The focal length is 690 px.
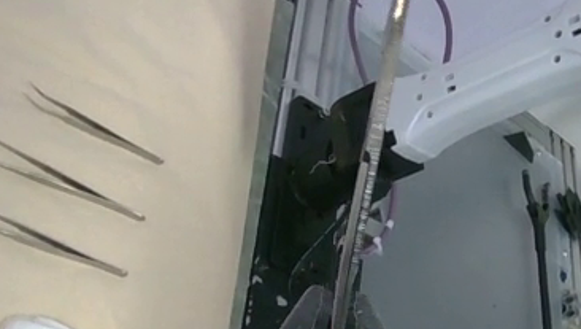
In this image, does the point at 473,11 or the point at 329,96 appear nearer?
the point at 329,96

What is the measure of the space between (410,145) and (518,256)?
16.39 inches

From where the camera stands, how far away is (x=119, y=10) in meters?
0.645

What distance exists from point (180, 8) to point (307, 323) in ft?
2.004

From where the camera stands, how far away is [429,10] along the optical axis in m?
0.879

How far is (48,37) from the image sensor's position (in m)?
0.590

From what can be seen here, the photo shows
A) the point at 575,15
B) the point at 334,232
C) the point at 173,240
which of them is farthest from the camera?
the point at 334,232

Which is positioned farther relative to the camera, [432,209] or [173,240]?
[432,209]

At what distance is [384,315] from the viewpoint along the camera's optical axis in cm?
70.2

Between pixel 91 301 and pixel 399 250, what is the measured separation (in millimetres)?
358

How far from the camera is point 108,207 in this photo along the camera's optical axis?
560mm

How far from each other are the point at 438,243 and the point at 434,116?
289 millimetres

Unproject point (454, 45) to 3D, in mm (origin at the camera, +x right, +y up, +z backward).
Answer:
(225, 161, -927)

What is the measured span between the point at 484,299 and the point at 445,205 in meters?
0.126

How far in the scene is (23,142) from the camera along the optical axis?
539mm

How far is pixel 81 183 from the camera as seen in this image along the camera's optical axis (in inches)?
21.84

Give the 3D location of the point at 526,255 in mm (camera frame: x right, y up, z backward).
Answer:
(329, -125, -916)

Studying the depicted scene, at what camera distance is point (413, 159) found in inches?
23.18

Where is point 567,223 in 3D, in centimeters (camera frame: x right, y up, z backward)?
(42.5, -8.9, -100.5)

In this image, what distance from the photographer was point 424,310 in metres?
0.742

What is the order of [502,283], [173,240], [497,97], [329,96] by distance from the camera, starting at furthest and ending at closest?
[502,283] > [329,96] > [173,240] > [497,97]

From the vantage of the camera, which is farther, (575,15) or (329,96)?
(329,96)

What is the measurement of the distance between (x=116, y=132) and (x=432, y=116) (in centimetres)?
26.1
